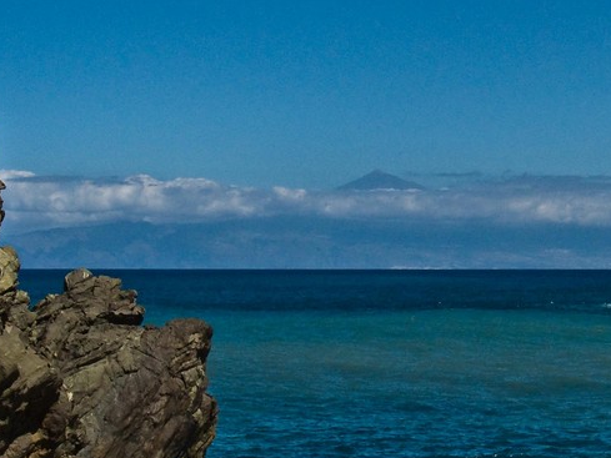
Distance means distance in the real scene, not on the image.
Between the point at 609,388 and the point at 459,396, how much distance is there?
957cm

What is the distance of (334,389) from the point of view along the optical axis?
2577 inches

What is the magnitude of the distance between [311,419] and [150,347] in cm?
2754

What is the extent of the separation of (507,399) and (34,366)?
4948cm

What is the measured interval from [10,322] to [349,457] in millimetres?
30768

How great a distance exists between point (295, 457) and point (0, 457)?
102 ft

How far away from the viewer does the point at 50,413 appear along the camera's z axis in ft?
54.3

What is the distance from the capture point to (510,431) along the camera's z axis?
52623mm

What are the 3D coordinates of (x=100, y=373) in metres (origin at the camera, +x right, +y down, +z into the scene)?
(-4.66, 3.31, 26.86)

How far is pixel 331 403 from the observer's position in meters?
60.0

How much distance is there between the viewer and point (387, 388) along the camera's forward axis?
66.8 meters

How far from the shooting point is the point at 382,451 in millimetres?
47551

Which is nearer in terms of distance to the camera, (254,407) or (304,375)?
(254,407)

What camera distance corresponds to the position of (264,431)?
51648 millimetres

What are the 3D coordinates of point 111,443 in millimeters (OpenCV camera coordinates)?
(-4245, 4728, 25865)

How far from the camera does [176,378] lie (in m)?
28.5

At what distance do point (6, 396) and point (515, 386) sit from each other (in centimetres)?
5567

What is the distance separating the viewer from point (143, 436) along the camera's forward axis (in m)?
27.0

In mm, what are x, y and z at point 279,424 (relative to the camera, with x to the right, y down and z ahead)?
(-1185, 8965, 53335)
